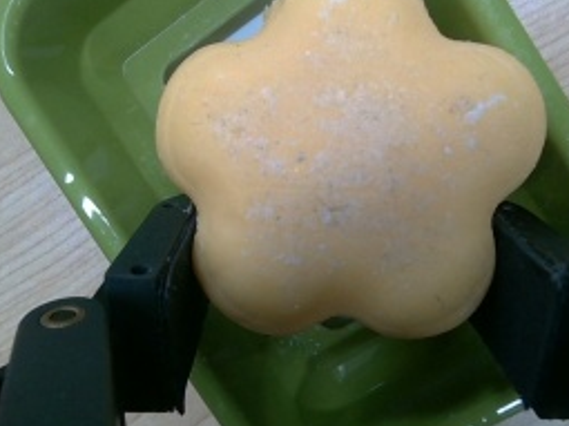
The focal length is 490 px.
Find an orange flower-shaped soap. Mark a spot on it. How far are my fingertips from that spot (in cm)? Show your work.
Where the fingertips would meet: pixel (329, 229), depth ~ 11.2 cm
Orange flower-shaped soap: pixel (353, 126), depth ~ 7.0 cm
Ahead = object depth - fingertip depth = 7.0 - 11.2 = -4.2 cm
Right of the fingertips ~ 0.0 cm
Down from the fingertips ~ -1.6 cm
Distance = sqrt(ahead**2 + right**2 + down**2) = sqrt((-4.2)**2 + 0.0**2 + (-1.6)**2) = 4.5 cm
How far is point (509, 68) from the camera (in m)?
0.070
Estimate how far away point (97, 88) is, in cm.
11.4
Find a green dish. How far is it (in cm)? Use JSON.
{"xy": [340, 404], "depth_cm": 12.2}
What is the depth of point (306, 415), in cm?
11.9
